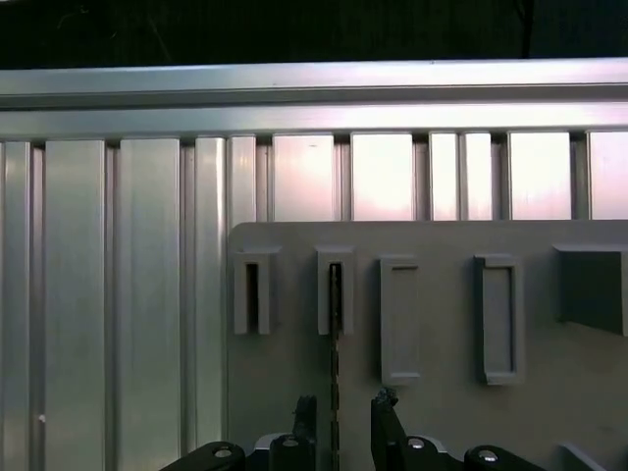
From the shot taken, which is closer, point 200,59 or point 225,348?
point 225,348

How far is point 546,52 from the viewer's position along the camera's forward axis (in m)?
0.992

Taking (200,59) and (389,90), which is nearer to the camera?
(389,90)

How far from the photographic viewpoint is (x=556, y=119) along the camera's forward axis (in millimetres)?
194

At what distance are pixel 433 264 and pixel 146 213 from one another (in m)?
0.146

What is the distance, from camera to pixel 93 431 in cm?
19.7

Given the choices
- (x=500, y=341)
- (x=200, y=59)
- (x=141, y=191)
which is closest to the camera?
(x=500, y=341)

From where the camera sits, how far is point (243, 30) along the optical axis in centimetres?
99.6

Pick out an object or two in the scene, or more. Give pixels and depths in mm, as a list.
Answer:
- grey fixture plate (443, 411): 187 mm

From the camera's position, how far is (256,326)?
17.4cm

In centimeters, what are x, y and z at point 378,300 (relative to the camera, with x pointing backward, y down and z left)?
(-18.7, 2.9, -3.2)

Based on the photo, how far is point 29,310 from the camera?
0.197 metres

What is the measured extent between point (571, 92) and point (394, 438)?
188 mm

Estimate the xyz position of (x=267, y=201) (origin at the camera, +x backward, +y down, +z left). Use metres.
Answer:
(-0.201, -0.020, 0.023)

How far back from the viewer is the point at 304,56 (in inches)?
39.02

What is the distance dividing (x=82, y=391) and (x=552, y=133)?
0.273 metres

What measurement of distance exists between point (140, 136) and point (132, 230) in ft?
0.158

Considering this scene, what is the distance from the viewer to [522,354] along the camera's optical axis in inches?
6.90
